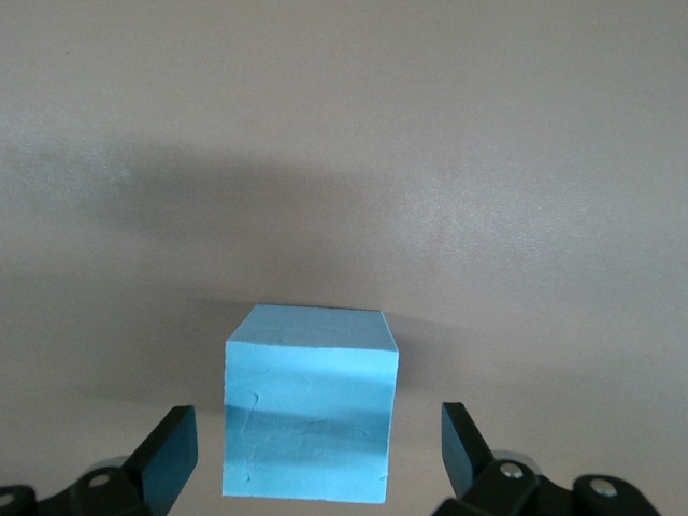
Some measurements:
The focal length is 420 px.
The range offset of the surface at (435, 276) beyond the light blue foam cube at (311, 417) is 5.2 cm.
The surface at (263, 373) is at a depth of 14.8 cm.
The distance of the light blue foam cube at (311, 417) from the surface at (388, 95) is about 14.3 cm.
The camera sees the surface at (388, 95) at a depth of 19.1 cm.
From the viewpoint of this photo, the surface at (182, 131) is 19.1 cm away.
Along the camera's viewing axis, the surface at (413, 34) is 18.8 cm out.
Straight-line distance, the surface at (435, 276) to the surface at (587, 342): 8.5 cm.
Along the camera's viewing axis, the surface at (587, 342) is 20.7 cm out.
